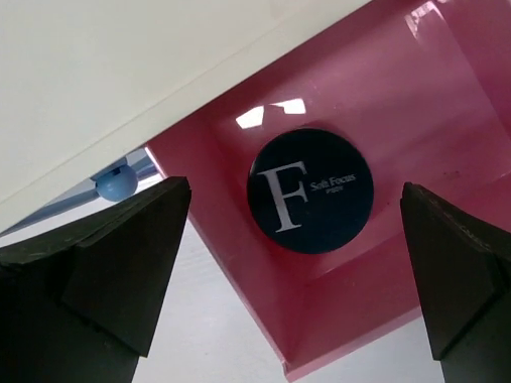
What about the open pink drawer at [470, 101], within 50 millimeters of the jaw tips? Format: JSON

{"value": false}

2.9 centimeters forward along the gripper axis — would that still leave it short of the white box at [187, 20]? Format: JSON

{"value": true}

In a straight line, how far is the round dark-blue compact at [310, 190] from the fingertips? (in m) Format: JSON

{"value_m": 0.067}

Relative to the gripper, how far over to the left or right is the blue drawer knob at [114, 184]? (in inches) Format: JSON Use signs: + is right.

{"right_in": -3.5}

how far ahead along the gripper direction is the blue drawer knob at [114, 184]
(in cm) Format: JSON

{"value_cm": 2.4}

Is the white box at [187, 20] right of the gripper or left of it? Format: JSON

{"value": "left"}

